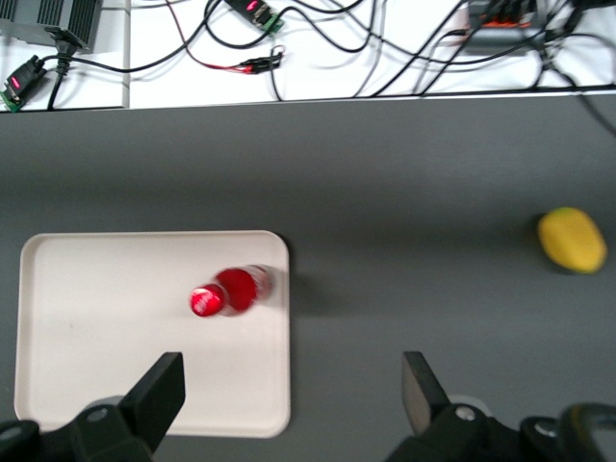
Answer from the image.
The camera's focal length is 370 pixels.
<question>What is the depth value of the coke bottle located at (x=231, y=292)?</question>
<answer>34.8 centimetres</answer>
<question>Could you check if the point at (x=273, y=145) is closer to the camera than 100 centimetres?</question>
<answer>Yes</answer>
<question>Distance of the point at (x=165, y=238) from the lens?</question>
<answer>50.8 centimetres</answer>
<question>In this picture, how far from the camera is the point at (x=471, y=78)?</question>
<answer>49.5 centimetres</answer>
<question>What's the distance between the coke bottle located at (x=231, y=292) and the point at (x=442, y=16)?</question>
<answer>46.1 centimetres</answer>
